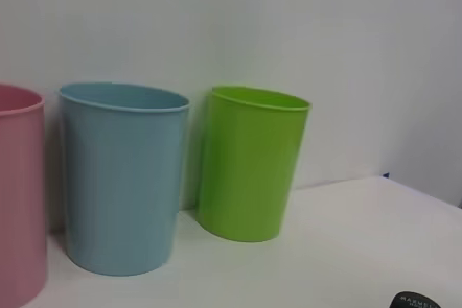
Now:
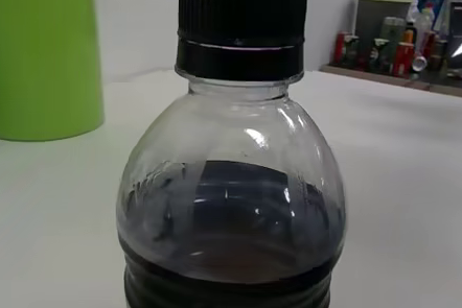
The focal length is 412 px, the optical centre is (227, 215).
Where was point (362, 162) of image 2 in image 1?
out of view
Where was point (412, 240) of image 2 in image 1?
out of view
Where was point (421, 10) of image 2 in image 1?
out of view
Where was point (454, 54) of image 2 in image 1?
out of view
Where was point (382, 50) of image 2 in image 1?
out of view
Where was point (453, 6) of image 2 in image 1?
out of view
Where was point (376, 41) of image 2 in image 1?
out of view
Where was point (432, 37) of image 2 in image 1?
out of view
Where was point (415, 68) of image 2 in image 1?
out of view
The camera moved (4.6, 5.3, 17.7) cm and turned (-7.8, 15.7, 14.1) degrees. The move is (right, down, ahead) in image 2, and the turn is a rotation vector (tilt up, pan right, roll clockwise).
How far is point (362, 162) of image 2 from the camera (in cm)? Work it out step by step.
In image 1: out of view, so can't triangulate
Depth ≈ 45.9 cm
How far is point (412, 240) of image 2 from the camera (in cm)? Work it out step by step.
In image 1: out of view, so can't triangulate
Depth ≈ 32.6 cm
